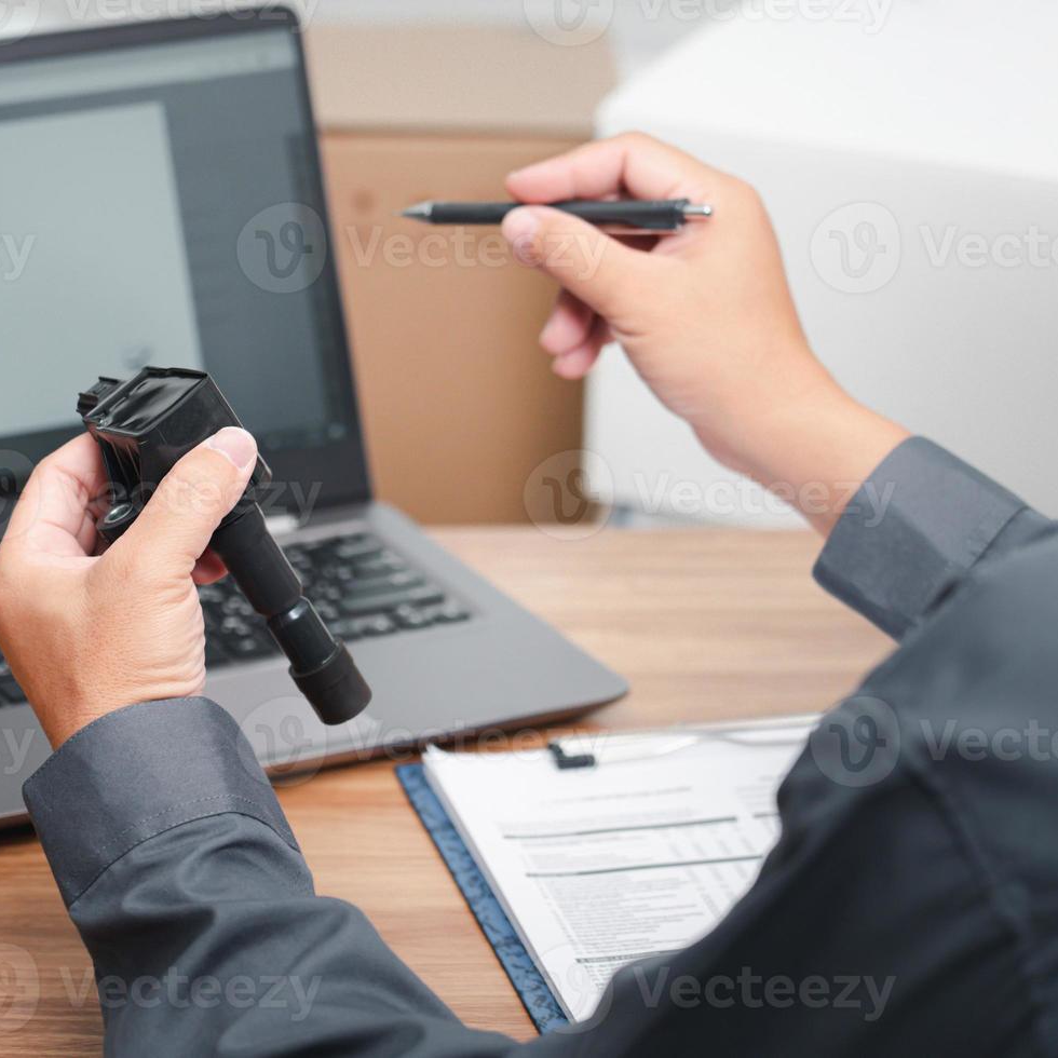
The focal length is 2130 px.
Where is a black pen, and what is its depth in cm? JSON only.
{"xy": [585, 212], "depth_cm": 92.2}
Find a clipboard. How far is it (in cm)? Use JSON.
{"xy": [569, 761], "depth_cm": 85.7}
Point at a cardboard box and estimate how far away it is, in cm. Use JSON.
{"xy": [450, 277], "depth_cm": 123.5}
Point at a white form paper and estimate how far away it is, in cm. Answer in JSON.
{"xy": [620, 841], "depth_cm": 81.5}
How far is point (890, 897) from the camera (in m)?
0.549
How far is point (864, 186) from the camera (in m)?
0.978
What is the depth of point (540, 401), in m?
1.260
